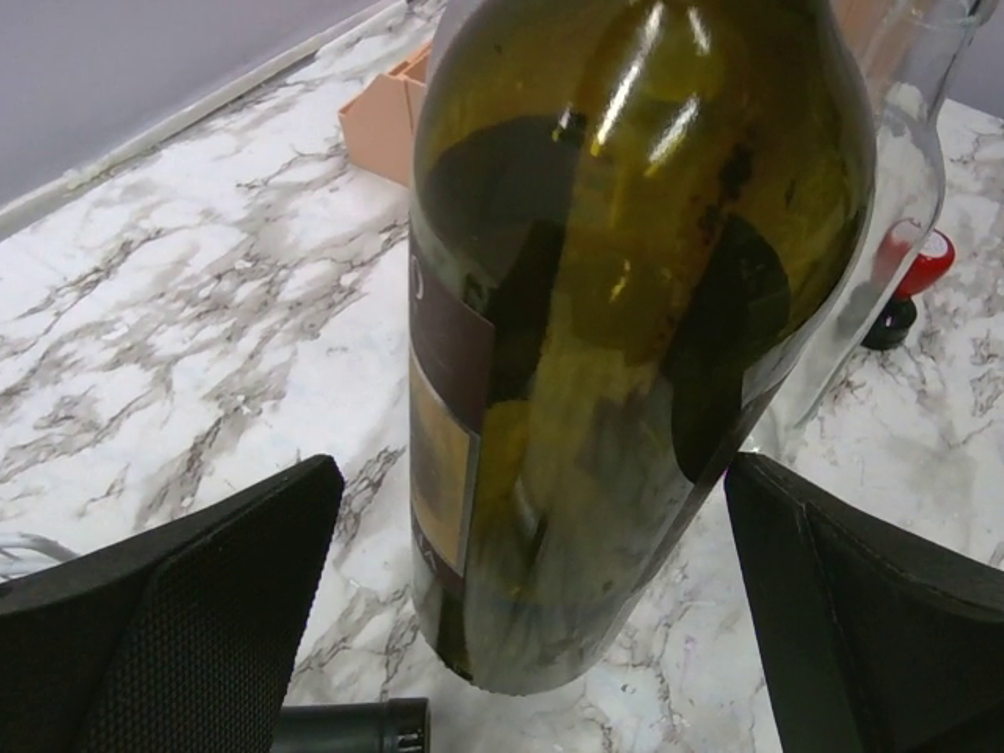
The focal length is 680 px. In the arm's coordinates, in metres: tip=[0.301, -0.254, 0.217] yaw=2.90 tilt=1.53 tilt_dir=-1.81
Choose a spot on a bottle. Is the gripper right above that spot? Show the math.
Bottle: at (643, 171)
Where the gripper would land: (531, 470)
Offset right in the image ~ 0.015 m
Offset up in the image ~ -0.005 m (as if seen from straight overhead; perspective puts the point's pixel above the landing spot)
Image right, in the arm's axes = (cos(yaw), sin(yaw)) = (cos(2.90), sin(2.90)) = (-0.971, 0.239)
Image up, in the arm's axes = (-sin(yaw), cos(yaw)) = (-0.239, -0.971)
Move = offset right * image right + offset up * image up = 0.015 * (-0.971, 0.239) + (-0.005) * (-0.239, -0.971) = (-0.013, 0.008) m
New position = tip + move = (0.301, -0.254) + (-0.013, 0.008) = (0.288, -0.246) m
Distance to move = sqrt((-0.013)**2 + 0.008**2) = 0.015 m
Lined up (within 0.02 m)? 0.015 < 0.02, so yes
